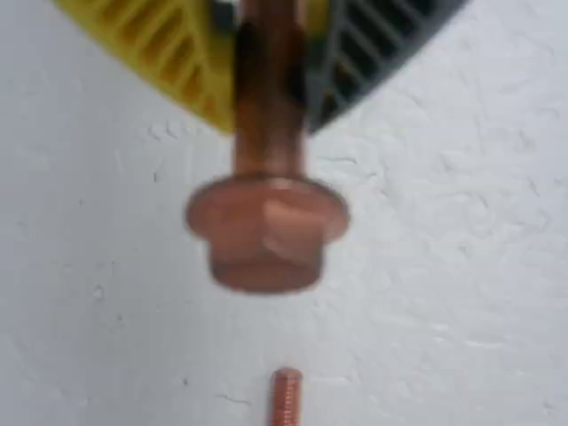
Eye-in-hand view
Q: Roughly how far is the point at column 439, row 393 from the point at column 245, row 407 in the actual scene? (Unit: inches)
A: 4.5
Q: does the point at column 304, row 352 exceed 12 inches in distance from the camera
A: no
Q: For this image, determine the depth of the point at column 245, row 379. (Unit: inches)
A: 9.5
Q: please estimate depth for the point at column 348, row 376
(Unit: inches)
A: 9.4
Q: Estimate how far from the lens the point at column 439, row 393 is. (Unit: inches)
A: 9.2
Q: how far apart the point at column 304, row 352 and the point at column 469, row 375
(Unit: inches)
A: 3.8
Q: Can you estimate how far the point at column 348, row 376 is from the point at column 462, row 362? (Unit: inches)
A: 2.6
